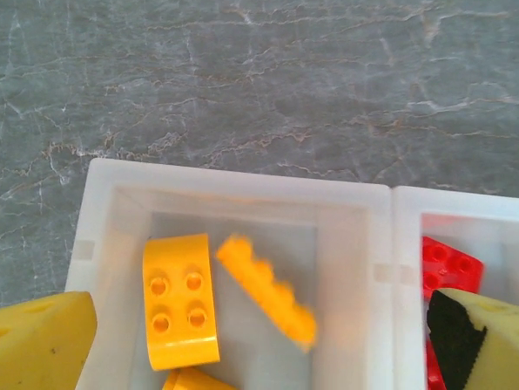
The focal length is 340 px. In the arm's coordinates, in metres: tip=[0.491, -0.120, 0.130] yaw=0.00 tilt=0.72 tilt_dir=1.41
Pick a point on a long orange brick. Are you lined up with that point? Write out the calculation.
Long orange brick: pixel (267, 291)
Where the gripper would land if lowered vertically: (233, 289)
Error right in the image ≈ 0.017 m
Error up in the image ≈ -0.001 m
Image right, in the arm's axes = (cos(yaw), sin(yaw)) = (cos(0.00), sin(0.00)) = (1.000, 0.000)
Image up, in the arm's axes = (-sin(yaw), cos(yaw)) = (0.000, 1.000)
Move = error right × image right + error up × image up = 0.017 × (1.000, 0.000) + (-0.001) × (0.000, 1.000) = (0.017, -0.001) m
Target = tip + move = (0.491, -0.120) + (0.017, -0.001) = (0.508, -0.121) m
Length of the move = √(0.017² + (-0.001)²) = 0.017 m
Lined up (within 0.02 m)? 0.017 < 0.02, so yes
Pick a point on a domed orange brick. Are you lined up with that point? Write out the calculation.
Domed orange brick: pixel (180, 301)
Where the gripper would land if lowered vertically: (233, 289)
Error right in the image ≈ -0.026 m
Error up in the image ≈ -0.004 m
Image right, in the arm's axes = (cos(yaw), sin(yaw)) = (cos(0.00), sin(0.00)) = (1.000, 0.000)
Image up, in the arm's axes = (-sin(yaw), cos(yaw)) = (0.000, 1.000)
Move = error right × image right + error up × image up = -0.026 × (1.000, 0.000) + (-0.004) × (0.000, 1.000) = (-0.026, -0.004) m
Target = tip + move = (0.491, -0.120) + (-0.026, -0.004) = (0.465, -0.124) m
Length of the move = √((-0.026)² + (-0.004)²) = 0.026 m
Lined up (within 0.02 m)? 0.026 ≥ 0.02, so no
